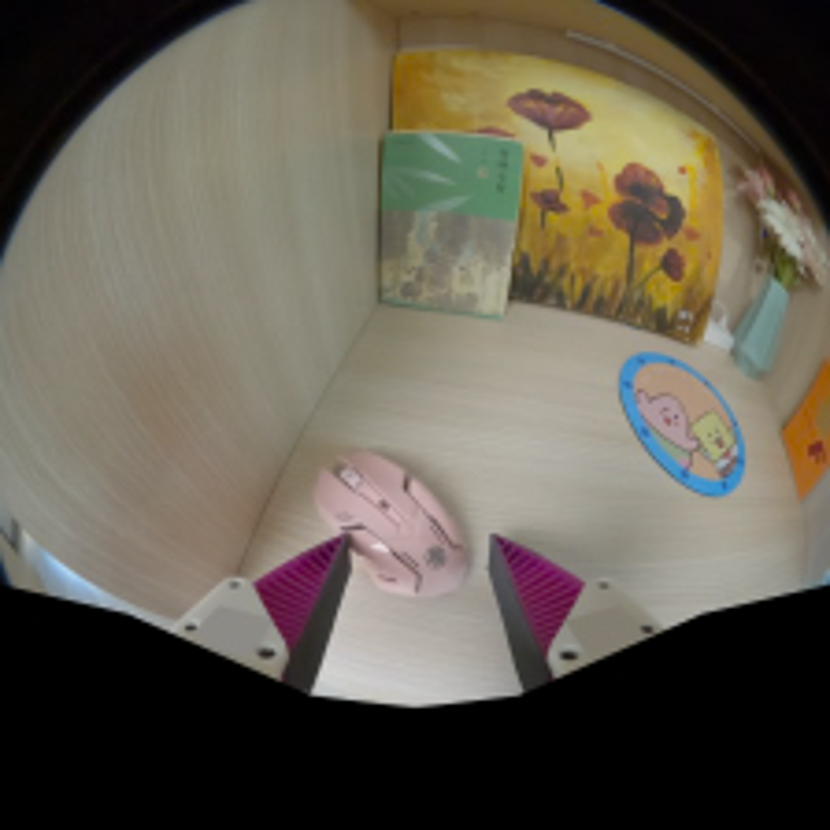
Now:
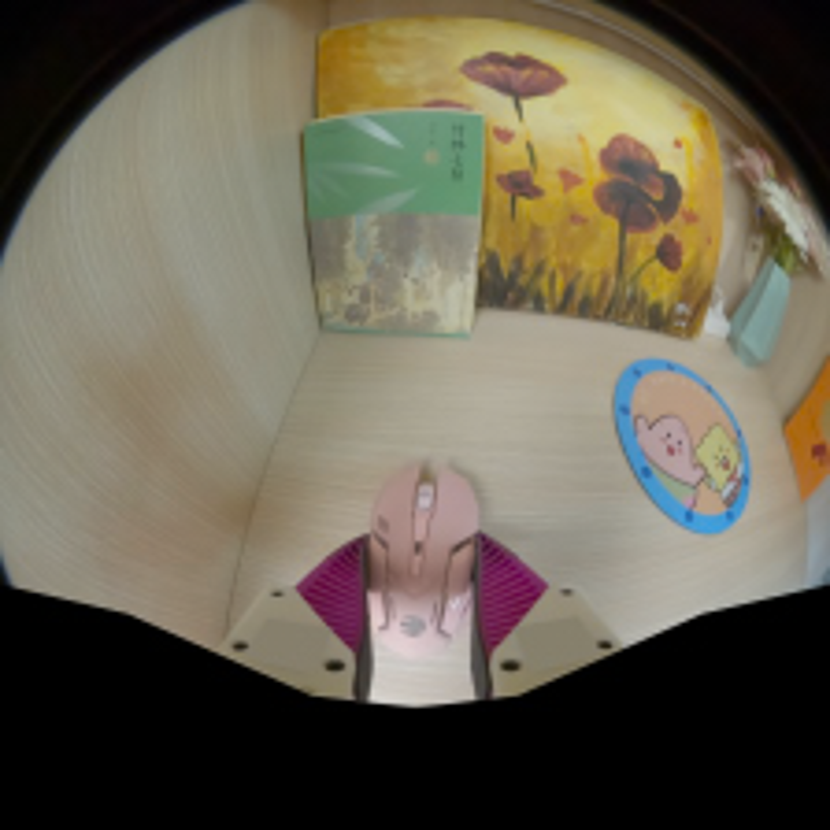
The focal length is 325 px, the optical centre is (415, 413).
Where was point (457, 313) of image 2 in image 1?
[493, 297]
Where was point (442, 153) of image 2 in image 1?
[490, 170]
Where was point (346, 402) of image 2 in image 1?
[398, 353]
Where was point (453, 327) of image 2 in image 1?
[490, 310]
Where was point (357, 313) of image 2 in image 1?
[411, 290]
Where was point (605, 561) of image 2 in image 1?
[609, 493]
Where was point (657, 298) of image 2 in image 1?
[662, 303]
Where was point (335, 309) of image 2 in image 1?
[393, 285]
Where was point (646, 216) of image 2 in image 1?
[652, 232]
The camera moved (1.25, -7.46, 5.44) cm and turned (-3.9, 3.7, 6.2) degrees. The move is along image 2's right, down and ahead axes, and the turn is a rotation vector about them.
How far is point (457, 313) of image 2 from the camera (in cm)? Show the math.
In image 1: (493, 297)
Lens distortion: too large to triangulate
Estimated depth ~ 31.3 cm
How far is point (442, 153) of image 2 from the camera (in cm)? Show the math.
In image 1: (490, 170)
Lens distortion: too large to triangulate
Estimated depth ~ 21.1 cm
